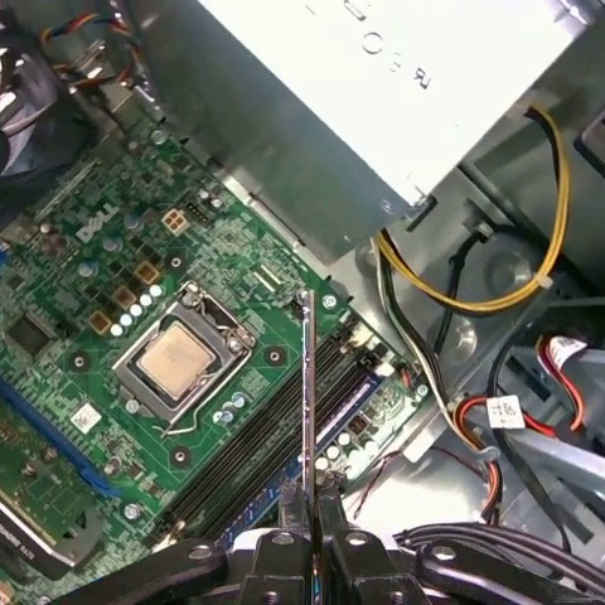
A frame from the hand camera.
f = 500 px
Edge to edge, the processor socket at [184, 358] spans 67 mm.
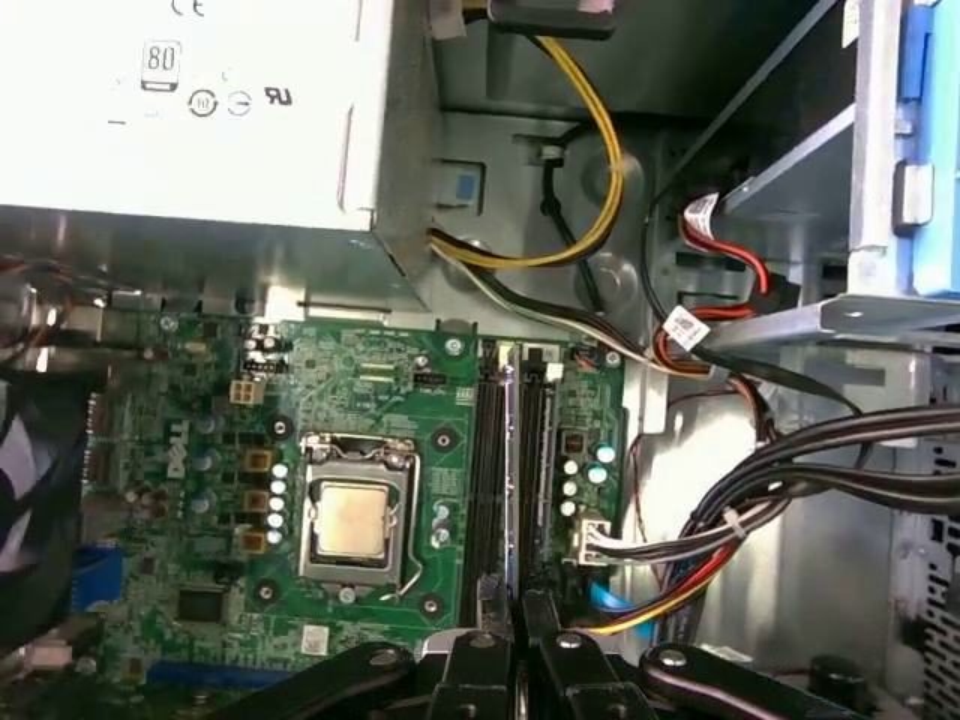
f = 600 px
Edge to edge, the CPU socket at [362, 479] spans 51 mm.
